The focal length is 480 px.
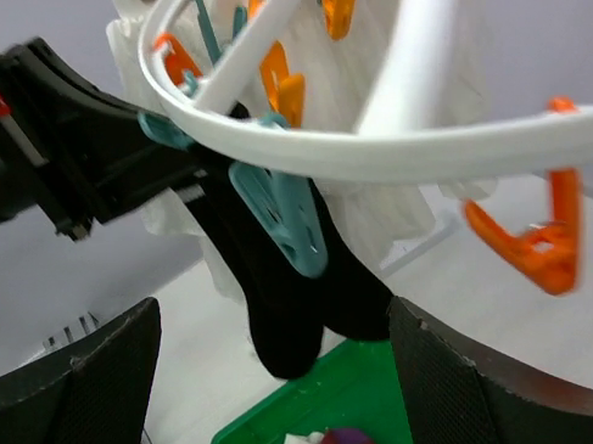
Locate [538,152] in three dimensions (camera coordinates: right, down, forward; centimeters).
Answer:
(6.2, -1.8, 12.4)

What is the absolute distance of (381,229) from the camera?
1.565 feet

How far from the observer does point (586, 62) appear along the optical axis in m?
0.652

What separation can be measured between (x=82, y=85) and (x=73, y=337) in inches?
25.70

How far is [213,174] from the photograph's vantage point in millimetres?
289

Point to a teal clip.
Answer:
[287, 217]

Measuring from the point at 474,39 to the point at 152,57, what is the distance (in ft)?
1.011

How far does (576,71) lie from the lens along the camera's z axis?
66.9 cm

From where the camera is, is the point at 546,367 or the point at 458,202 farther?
the point at 458,202

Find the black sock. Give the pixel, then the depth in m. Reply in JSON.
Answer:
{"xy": [287, 290], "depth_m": 0.356}

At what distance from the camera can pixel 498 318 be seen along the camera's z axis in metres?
0.610

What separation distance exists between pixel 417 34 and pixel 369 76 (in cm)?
24.4

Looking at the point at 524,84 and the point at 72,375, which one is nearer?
the point at 72,375

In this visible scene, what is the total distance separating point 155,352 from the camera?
0.451 ft

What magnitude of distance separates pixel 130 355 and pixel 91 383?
24 millimetres

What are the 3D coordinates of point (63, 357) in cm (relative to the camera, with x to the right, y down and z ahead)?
(-4.8, 2.8, 9.4)

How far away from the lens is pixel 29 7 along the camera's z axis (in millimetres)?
574

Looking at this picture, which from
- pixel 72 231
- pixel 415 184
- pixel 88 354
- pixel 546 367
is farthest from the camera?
pixel 546 367

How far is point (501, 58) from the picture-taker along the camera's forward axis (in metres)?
0.758
